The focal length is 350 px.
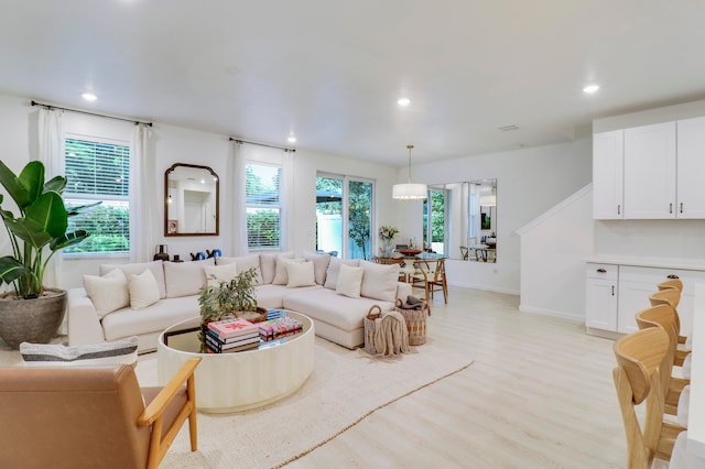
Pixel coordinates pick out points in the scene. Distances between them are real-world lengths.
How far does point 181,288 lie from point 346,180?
13.9 feet

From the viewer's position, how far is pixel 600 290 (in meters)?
4.13

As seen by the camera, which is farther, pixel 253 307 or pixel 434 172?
pixel 434 172

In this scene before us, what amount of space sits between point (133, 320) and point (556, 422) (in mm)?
3726

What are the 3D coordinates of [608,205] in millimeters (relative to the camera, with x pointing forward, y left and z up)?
(4250, -3139, 358)

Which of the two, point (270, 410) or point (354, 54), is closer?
point (270, 410)

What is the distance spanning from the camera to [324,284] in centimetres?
505

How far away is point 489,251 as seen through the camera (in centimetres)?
710

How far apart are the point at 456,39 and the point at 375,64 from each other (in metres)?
0.73

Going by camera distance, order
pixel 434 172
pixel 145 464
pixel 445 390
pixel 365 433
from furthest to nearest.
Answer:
pixel 434 172 > pixel 445 390 > pixel 365 433 > pixel 145 464

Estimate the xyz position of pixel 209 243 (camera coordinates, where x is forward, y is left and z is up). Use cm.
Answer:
(549, 226, -15)

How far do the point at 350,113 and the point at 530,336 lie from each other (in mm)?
3508

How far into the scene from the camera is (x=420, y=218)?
821 centimetres

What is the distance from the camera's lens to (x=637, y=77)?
3.30 m

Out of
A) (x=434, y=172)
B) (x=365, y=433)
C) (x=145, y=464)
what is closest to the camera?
(x=145, y=464)

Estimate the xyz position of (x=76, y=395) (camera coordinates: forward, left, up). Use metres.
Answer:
(1.18, 0.94, -0.55)

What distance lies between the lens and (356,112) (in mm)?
4402

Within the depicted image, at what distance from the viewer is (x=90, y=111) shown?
4367 millimetres

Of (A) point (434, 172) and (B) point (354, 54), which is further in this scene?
(A) point (434, 172)

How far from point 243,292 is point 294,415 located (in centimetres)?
112

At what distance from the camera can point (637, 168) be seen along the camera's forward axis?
13.2ft

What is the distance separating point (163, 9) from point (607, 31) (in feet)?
10.2

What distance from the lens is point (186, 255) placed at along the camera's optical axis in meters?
5.27
